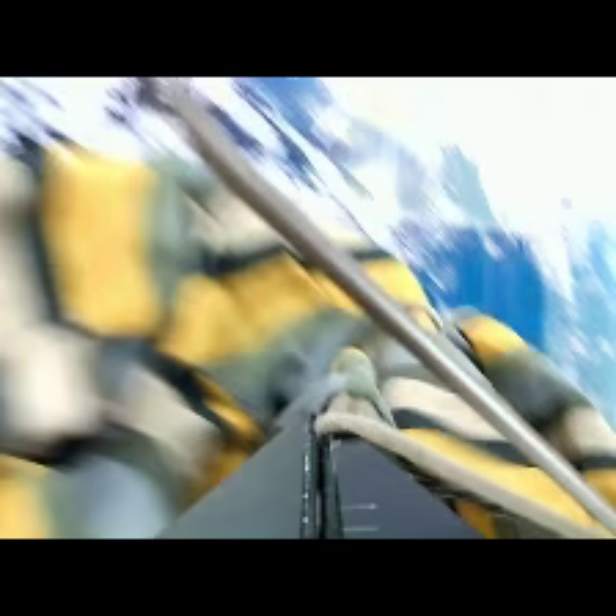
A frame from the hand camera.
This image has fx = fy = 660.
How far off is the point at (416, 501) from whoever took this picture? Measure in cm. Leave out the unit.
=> 10.9
